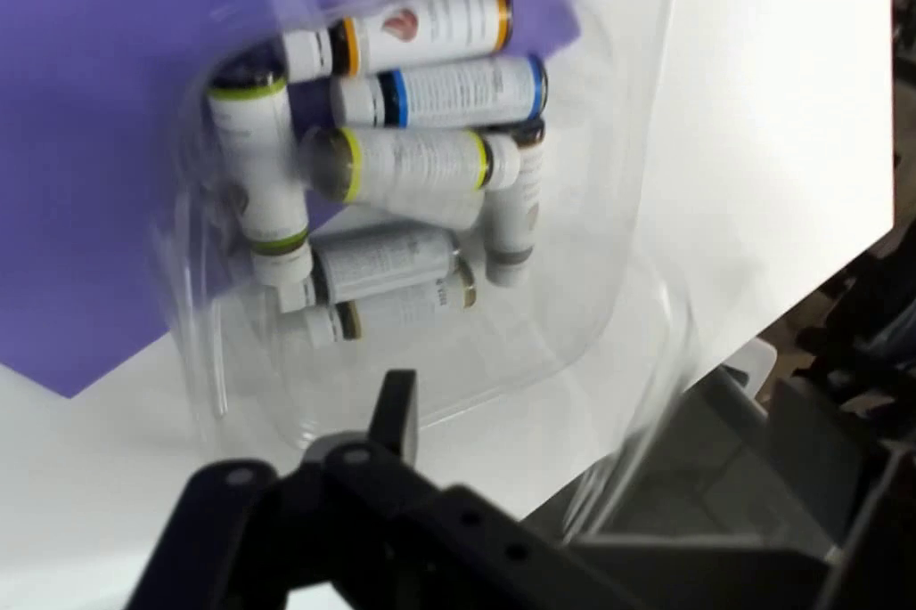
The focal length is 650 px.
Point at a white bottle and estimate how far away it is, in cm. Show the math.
Pixel: (492, 90)
Opposite edges: (333, 108), (547, 85)
Size in pixels = sqrt((547 - 333)^2 + (108 - 85)^2) = 215 px
Actual size: about 7.6 cm
Distance from the camera = focal length * actual size / size in pixels = 650 * 7.6 / 215 = 23.0 cm
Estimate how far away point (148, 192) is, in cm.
22.9
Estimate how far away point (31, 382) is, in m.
0.262
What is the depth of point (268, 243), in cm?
23.3
